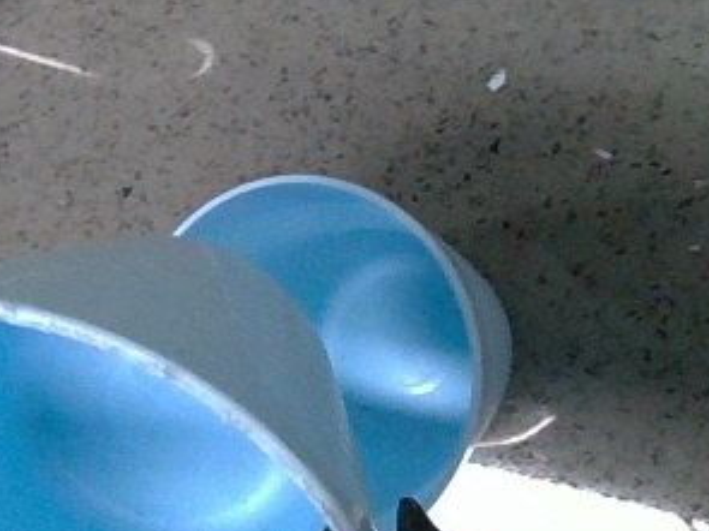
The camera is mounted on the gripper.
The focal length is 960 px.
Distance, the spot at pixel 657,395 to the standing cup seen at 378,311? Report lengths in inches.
2.9

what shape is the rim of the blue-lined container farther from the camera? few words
round, like a circle

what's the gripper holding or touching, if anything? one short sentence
It looks to be holding a pale grey cup with a blue inside.

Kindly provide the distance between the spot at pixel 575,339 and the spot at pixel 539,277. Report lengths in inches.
0.7

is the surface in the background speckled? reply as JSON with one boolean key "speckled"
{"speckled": true}

